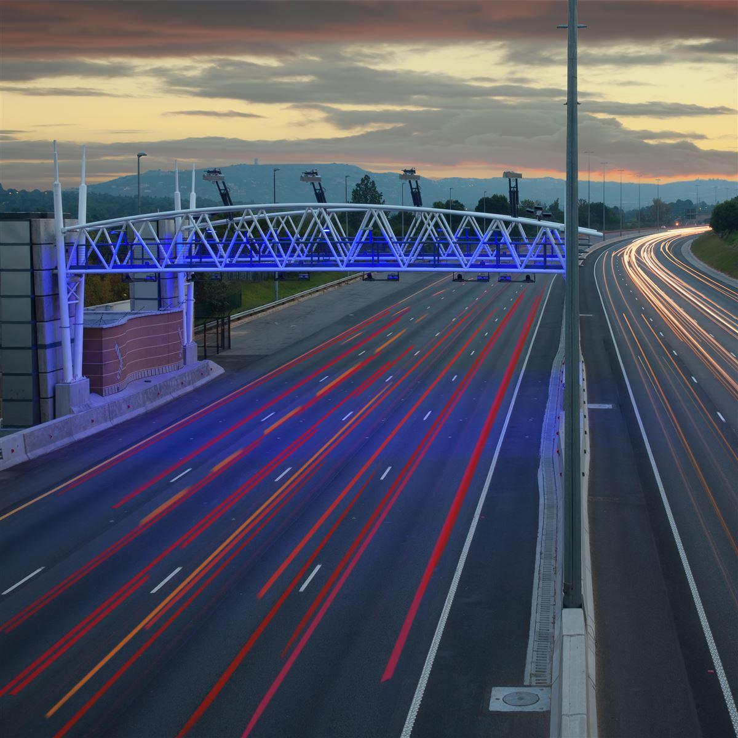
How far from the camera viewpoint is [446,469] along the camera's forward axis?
1329 inches

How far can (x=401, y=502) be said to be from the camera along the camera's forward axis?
29906mm

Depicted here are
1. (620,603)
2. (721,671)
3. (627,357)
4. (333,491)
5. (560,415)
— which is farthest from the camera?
(627,357)

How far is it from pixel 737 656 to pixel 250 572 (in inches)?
428

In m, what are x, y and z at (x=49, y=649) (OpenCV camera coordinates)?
(-6.19, 5.43, 19.78)

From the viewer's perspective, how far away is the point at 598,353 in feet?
197

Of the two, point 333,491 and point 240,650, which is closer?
point 240,650

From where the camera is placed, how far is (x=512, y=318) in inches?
3009

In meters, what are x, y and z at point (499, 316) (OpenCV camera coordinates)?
(9.96, -4.03, 78.19)

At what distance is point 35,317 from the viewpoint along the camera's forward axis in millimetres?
41500

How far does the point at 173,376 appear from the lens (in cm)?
4931

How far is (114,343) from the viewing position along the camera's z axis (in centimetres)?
4662

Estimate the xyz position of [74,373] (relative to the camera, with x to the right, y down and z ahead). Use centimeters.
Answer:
(-1236, 19, 4288)

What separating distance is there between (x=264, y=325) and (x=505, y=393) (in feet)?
99.6

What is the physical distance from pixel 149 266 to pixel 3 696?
33288 millimetres

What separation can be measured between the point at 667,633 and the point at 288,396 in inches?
1161

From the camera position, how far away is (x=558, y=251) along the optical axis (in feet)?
135

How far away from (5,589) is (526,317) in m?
58.6

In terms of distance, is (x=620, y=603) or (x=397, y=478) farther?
(x=397, y=478)

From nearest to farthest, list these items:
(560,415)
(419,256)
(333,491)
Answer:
1. (333,491)
2. (560,415)
3. (419,256)

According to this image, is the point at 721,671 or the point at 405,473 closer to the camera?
the point at 721,671

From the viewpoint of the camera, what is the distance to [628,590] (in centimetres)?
2247

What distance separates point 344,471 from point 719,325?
46.9 metres
